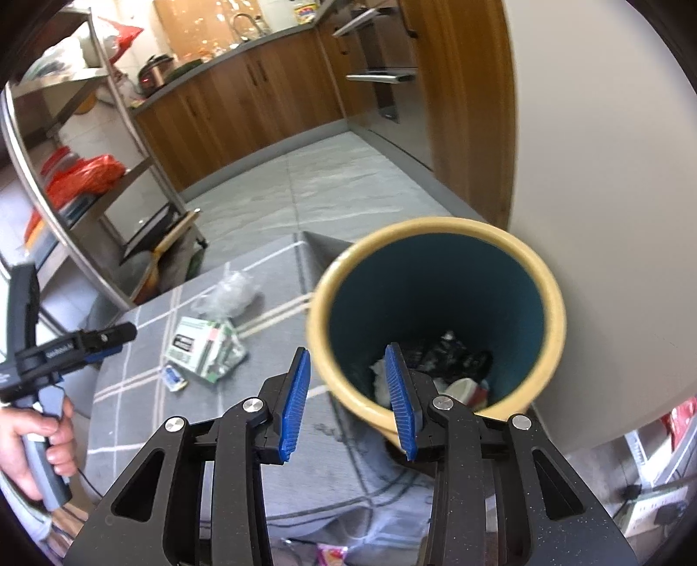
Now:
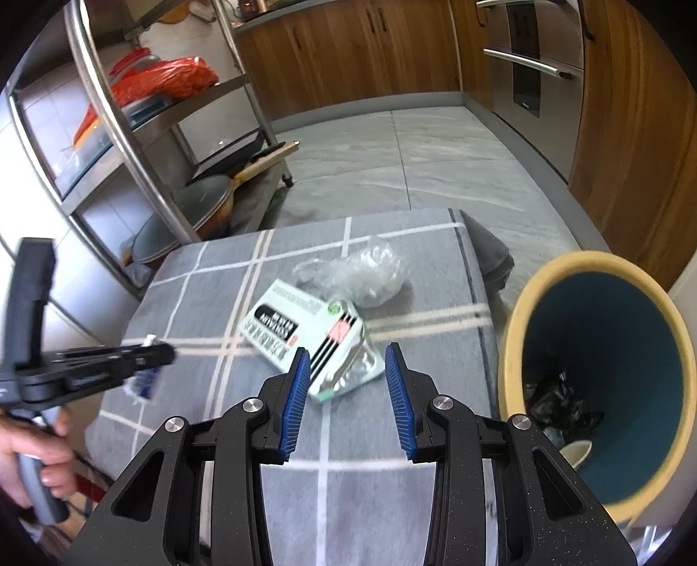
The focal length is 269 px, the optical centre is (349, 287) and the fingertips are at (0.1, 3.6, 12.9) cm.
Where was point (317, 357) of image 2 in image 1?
[203, 354]
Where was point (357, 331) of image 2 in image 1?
[223, 331]
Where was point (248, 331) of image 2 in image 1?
[170, 354]
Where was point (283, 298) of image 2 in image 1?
[186, 326]
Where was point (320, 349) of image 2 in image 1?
[204, 349]
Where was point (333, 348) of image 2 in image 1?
[211, 346]
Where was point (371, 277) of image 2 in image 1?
[230, 297]
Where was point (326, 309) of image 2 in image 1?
[206, 324]
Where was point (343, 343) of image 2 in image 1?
[216, 341]
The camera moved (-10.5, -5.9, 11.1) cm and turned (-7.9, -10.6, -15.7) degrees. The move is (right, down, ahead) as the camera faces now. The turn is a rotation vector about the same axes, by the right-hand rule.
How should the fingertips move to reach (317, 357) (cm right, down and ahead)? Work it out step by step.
Same point in image 1: (203, 354)
Lens distortion: significant, but it mostly cancels in the depth
With the camera's turn undone = (203, 354) rotated by (7.9, 10.6, 15.7) degrees = (257, 281)
Shift in y = 281 - 357 = -76 px
Pixels from centre = 281 - 287 = -6 px
Depth = (focal length * move down - pixels from centre * move ahead) / shift = (269 * (-5.9) - (-6) * 11.1) / (-76) = (-1587.1 - (-66.6)) / (-76) = -1520.5 / (-76) = 20.0 cm
Right of the camera ~ -2.5 cm
Down from the camera ~ 5.4 cm
From the fingertips = (right, down, depth) - fingertips = (-2.5, 5.4, 20.0) - (0.1, 3.6, 12.9) = (-2.6, 1.8, 7.1) cm
Between the fingers? no
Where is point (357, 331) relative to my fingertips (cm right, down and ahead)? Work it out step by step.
Same point in image 1: (223, 331)
Lens distortion: too large to triangulate
Depth by eye ~ 20.7 cm
Right of the camera = (x - centre x) * depth / focal length = (357 - 349) * 20.7 / 269 = 0.6 cm
Down from the camera = (y - centre y) * depth / focal length = (331 - 287) * 20.7 / 269 = 3.4 cm
From the fingertips = (right, down, depth) - fingertips = (0.6, 3.4, 20.7) - (0.1, 3.6, 12.9) = (0.5, -0.2, 7.8) cm
Between the fingers? no
